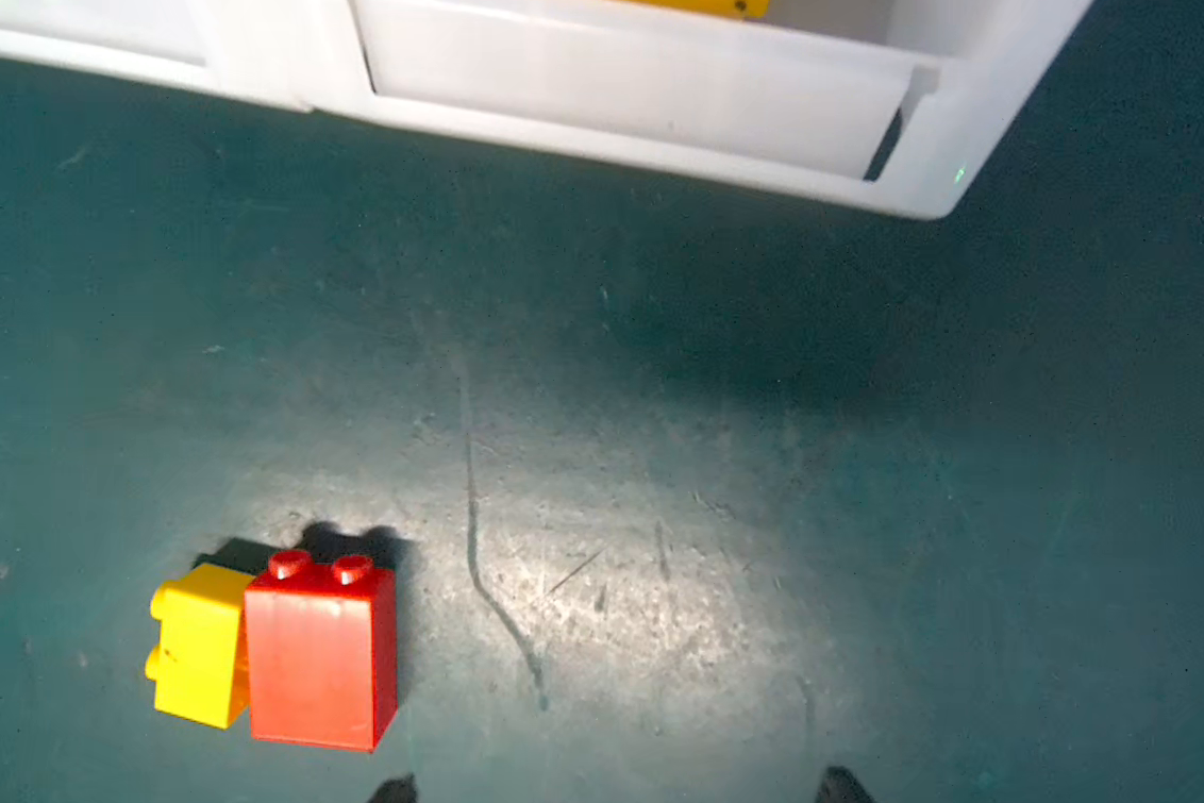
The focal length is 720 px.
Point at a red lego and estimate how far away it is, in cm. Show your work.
Pixel: (322, 613)
Endpoints: (317, 566), (321, 746)
Span in pixels = sqrt((321 - 317)^2 + (746 - 566)^2) = 180 px
Actual span ≈ 4.2 cm
Distance from the camera = focal length * actual span / span in pixels = 720 * 4.2 / 180 = 16.8 cm
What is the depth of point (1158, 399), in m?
0.161
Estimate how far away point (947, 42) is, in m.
0.113
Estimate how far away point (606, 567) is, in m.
0.179
